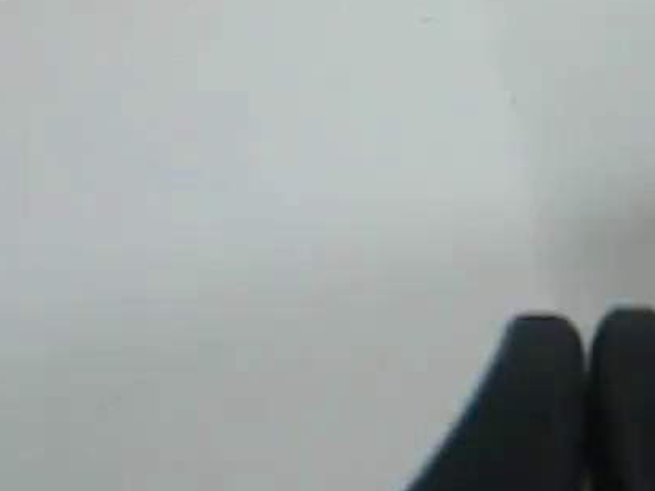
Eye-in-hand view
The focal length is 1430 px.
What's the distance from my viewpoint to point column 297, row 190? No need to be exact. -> roughly 494mm
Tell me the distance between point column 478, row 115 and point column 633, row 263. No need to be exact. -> roughly 105mm
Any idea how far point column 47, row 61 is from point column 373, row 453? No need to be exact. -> roughly 277mm
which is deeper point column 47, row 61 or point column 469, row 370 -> point column 47, row 61
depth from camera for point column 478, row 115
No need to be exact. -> roughly 514mm
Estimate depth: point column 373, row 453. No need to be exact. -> roughly 387mm
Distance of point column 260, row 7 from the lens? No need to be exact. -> roughly 613mm
